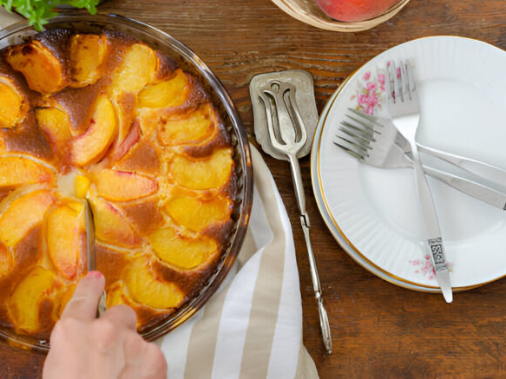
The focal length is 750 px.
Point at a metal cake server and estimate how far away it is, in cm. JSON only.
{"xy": [289, 148], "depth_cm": 64.8}
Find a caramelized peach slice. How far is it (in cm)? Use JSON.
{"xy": [65, 237], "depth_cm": 59.1}
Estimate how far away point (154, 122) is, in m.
0.613
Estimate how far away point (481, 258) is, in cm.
65.0
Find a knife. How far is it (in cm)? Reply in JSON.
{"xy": [92, 251], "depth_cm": 58.1}
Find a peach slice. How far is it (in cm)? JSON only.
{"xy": [14, 172], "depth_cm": 59.7}
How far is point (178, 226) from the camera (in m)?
0.610
